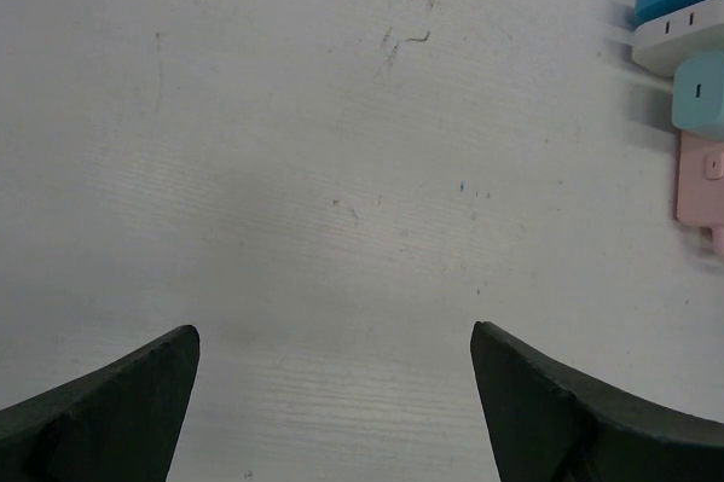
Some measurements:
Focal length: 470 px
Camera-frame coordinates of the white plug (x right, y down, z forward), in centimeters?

(19.5, -12.8, 26.2)

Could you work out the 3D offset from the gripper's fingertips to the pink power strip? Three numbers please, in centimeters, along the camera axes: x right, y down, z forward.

(23.1, -8.1, 15.0)

